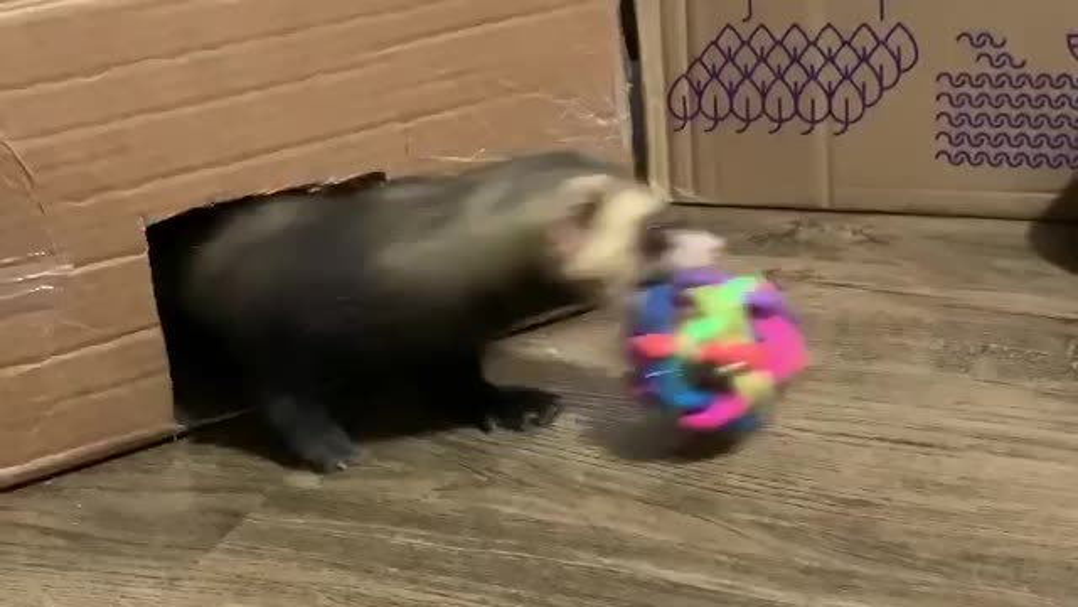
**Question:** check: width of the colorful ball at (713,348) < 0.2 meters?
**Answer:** Yes

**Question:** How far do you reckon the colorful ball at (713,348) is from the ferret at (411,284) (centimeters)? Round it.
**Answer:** It comes to 16 centimeters.

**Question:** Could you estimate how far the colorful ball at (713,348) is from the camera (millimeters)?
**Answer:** 1172 millimeters or so.

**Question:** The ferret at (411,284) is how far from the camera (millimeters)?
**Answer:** Roughly 1187 millimeters from the viewpoint.

